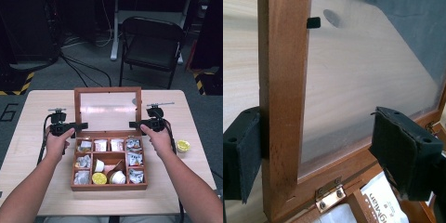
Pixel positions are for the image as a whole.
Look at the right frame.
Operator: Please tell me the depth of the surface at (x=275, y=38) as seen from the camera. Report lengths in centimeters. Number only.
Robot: 6.9
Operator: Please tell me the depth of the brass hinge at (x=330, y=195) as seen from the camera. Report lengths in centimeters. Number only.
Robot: 12.7
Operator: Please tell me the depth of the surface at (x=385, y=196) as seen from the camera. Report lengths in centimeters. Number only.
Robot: 18.1
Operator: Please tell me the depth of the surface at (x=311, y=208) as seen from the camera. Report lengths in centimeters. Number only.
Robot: 11.9
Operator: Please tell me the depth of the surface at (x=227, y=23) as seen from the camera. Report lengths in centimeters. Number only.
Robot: 21.3
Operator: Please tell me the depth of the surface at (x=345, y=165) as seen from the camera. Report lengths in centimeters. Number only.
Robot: 13.6
